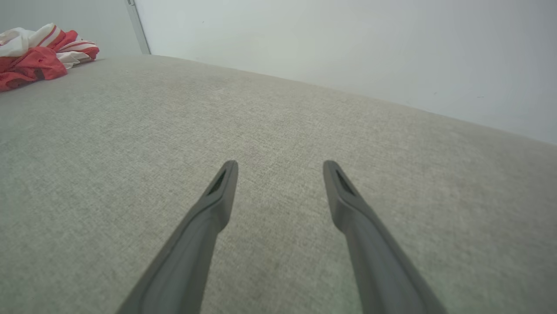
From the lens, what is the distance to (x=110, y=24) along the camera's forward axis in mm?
692

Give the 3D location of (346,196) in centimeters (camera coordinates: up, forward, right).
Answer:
(-1.6, 8.1, 2.6)

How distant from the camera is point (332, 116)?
0.22m

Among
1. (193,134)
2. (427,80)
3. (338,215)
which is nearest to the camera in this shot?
(338,215)

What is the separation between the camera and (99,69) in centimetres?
35.5

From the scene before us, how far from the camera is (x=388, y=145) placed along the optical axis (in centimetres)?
17.8

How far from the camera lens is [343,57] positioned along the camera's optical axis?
0.46 metres

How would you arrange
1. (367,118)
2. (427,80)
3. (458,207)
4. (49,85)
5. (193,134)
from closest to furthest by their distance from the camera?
1. (458,207)
2. (193,134)
3. (367,118)
4. (49,85)
5. (427,80)

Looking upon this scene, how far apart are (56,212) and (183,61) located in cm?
37.6

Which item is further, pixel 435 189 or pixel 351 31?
pixel 351 31

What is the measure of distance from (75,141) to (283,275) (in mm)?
203

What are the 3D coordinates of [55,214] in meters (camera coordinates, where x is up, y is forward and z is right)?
(-0.036, 0.121, -0.133)

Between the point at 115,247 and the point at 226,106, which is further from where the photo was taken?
the point at 226,106

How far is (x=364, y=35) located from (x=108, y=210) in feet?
1.58

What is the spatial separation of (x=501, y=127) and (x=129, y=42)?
1093 millimetres

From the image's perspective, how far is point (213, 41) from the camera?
623 millimetres

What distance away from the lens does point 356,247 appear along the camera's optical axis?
0.07 metres

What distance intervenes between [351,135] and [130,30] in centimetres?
92.7

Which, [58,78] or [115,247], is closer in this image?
[115,247]

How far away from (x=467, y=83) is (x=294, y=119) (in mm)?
372

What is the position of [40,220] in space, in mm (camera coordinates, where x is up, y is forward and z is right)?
(-39, 117, -139)

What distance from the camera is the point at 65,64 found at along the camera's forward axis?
361 mm

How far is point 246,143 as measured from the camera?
17.4 centimetres
